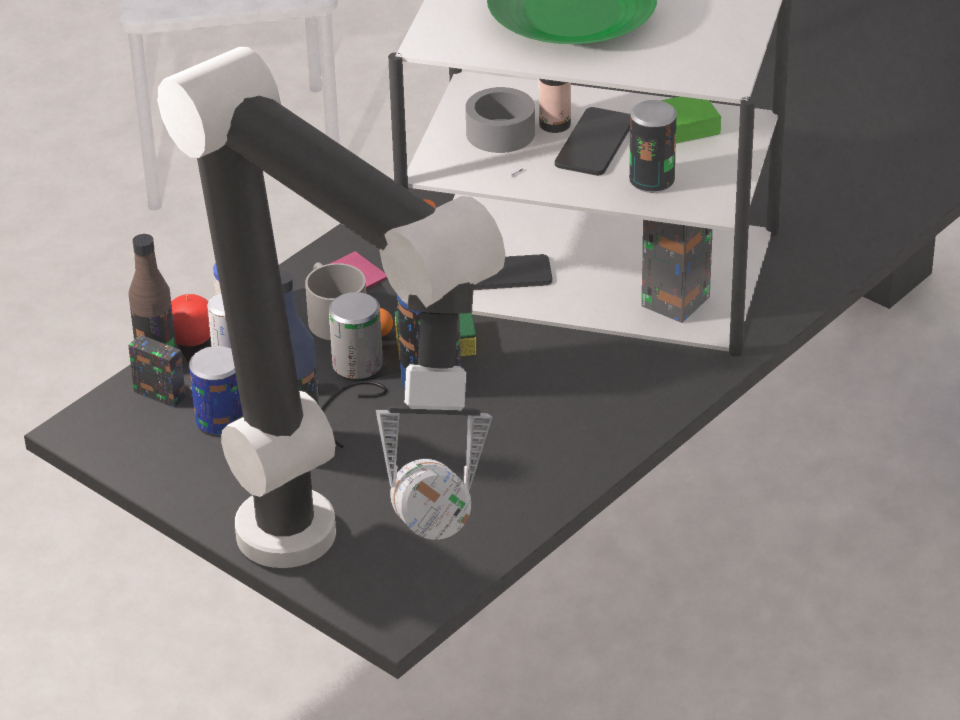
Query: What is the Euclidean distance between the bottle near (x=150, y=295) and the surface at (x=375, y=348) in metres?
Result: ~0.33 metres
Query: Is the can near (x=652, y=146) further away from the camera than the surface at (x=427, y=66)? Yes or no?
Result: No
Query: Distance of the phone near (x=594, y=141) relative to the surface at (x=406, y=494) in metres?
Result: ~0.95 metres
Query: Report the depth value at the bottle near (x=150, y=295). (in metres)
Result: ~3.99 metres
Query: If you measured from the camera, would the phone near (x=594, y=141) or the surface at (x=406, y=494) be closer?
Result: The surface at (x=406, y=494)
Query: Distance from the can near (x=652, y=146) to the surface at (x=373, y=174) in metres?
Result: ~0.72 metres
Query: How far is the surface at (x=375, y=348) from where the picture was taken in metres?
Result: ~4.04 metres
Query: Out of the surface at (x=745, y=621) and the surface at (x=373, y=174), which one is the farther away?
Result: The surface at (x=745, y=621)
